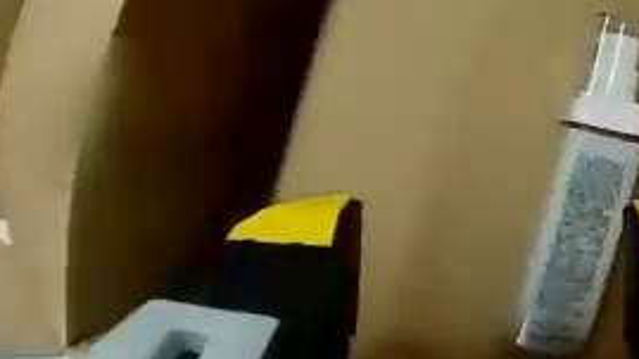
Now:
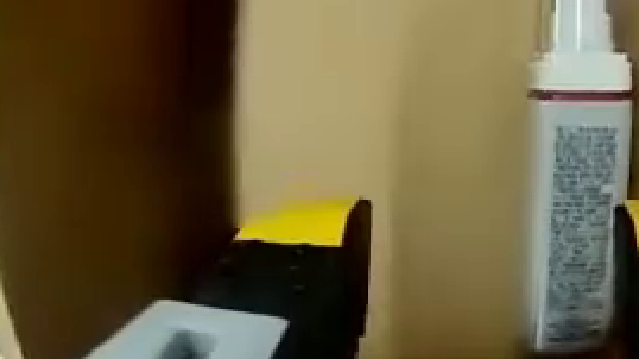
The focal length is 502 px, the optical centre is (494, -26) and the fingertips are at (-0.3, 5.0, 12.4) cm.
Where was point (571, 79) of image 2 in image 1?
[598, 117]
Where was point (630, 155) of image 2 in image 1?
[633, 188]
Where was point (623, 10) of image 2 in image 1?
out of view
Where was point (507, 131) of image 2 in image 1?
[536, 151]
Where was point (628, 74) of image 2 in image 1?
out of view
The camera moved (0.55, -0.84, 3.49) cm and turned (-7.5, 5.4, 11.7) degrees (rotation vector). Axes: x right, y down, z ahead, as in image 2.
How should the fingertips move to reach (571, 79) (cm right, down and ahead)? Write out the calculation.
Same point in image 1: (598, 117)
Lens distortion: small
Corrected for the turn = (598, 117) rotated by (7.5, -5.4, -11.7) degrees = (567, 29)
Disparity in y = 29 − 79 = -50 px
Pixels from centre = 29 − (-26) = 55 px
Depth = (focal length × move down − pixels from centre × move ahead) / disparity = (502 × (-0.84) − 55 × 3.49) / (-50) = (-421.68 − 191.95) / (-50) = -613.63 / (-50) = 12.3 cm
Right of the camera = (x − centre x) × depth / focal length = (571 − 494) × 12.3 / 502 = 1.9 cm
Down from the camera = (y − centre y) × depth / focal length = (79 − (-26)) × 12.3 / 502 = 2.6 cm
Offset = (right, down, depth) − fingertips = (1.9, 2.6, 12.3) − (-0.3, 5.0, 12.4) = (2.2, -2.4, -0.1) cm
Between the fingers? no
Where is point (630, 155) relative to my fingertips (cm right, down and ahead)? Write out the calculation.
Same point in image 1: (633, 188)
Lens distortion: too large to triangulate
Depth by eye ≈ 13.1 cm
Right of the camera ≈ 3.8 cm
Down from the camera ≈ 5.1 cm
Offset = (right, down, depth) − fingertips = (3.8, 5.1, 13.1) − (-0.3, 5.0, 12.4) = (4.1, 0.1, 0.7) cm
Between the fingers? maybe
